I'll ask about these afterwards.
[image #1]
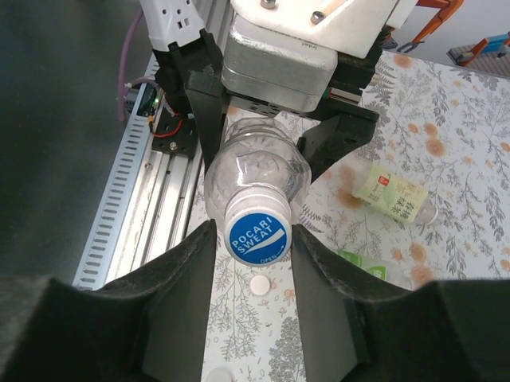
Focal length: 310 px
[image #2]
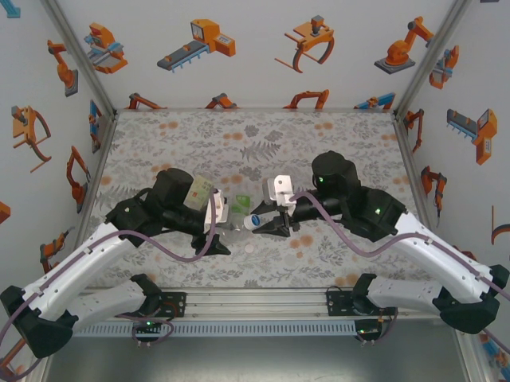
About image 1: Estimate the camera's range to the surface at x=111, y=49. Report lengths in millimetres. Approximately 575 mm
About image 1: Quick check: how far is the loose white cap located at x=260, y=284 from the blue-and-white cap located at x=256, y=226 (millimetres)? Approximately 337 mm
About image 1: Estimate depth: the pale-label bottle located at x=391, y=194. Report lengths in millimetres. Approximately 487 mm
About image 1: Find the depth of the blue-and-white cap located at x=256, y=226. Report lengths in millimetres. Approximately 131 mm
